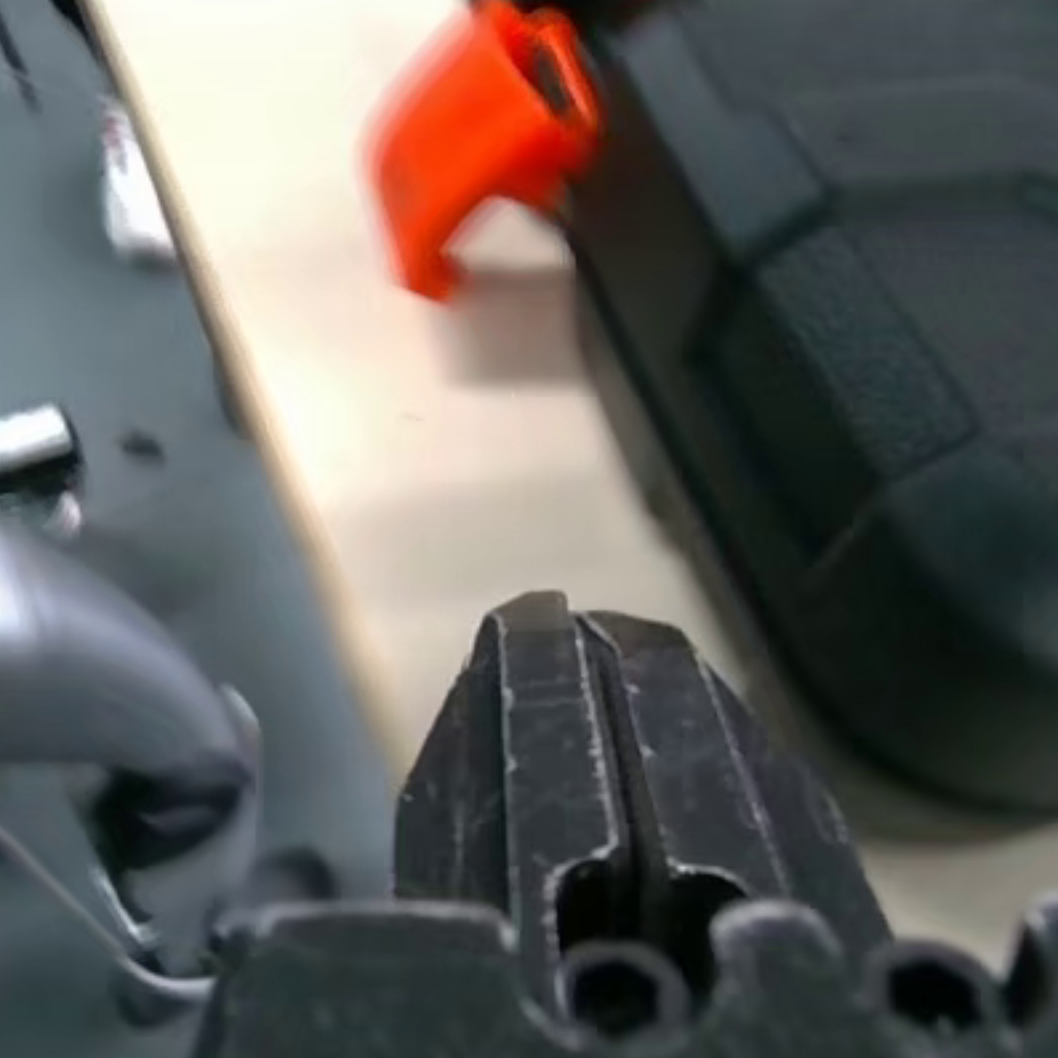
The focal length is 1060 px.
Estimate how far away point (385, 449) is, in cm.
17.0
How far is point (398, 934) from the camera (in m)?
0.05
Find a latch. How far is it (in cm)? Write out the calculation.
Position in the image: (473, 137)
Endpoints: (384, 233), (580, 37)
Apparent span = √((580 − 384)² + (233 − 37)²) = 277 px
Real span ≈ 4.5 cm
Distance = focal length × real span ÷ apparent span = 1060 × 4.5 ÷ 277 = 17.2 cm
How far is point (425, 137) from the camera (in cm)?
17.4
